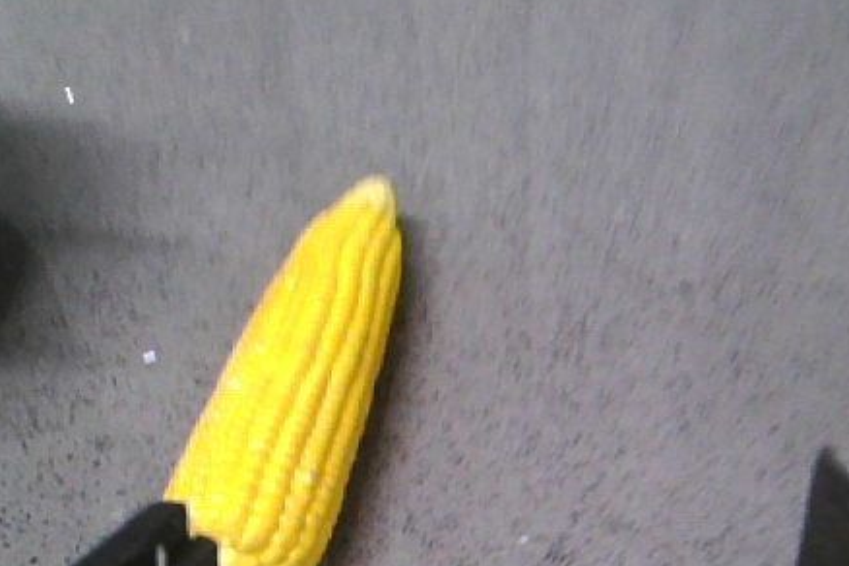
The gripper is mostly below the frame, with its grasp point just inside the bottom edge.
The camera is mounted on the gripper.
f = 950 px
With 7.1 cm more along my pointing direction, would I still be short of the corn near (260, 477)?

Yes

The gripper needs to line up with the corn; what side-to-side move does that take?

It comes to 6.9 cm to the left.

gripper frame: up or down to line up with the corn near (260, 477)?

Shift down.

